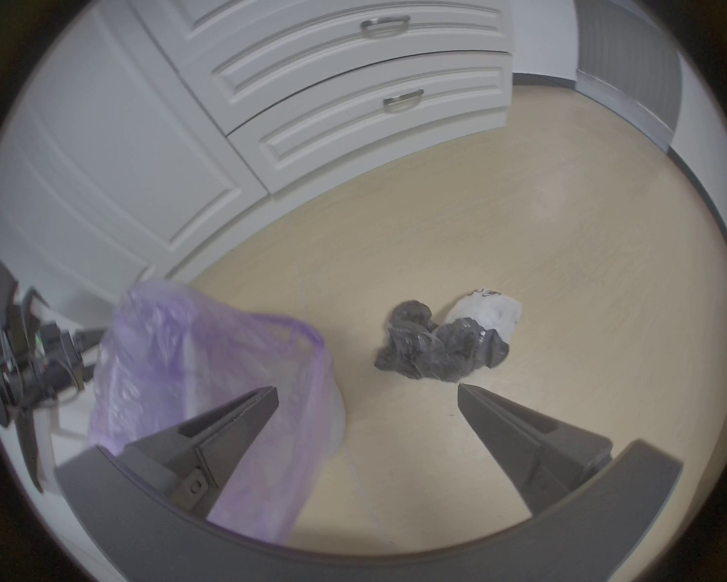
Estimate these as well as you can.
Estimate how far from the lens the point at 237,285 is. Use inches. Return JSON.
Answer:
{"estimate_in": 18}
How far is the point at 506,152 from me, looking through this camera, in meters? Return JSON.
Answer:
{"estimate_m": 0.40}
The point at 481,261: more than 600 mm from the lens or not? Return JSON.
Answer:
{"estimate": false}
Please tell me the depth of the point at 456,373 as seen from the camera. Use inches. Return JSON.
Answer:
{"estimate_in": 8}
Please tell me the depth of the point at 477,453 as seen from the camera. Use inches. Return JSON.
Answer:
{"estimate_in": 7}
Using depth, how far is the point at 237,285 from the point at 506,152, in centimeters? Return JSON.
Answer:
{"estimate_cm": 82}
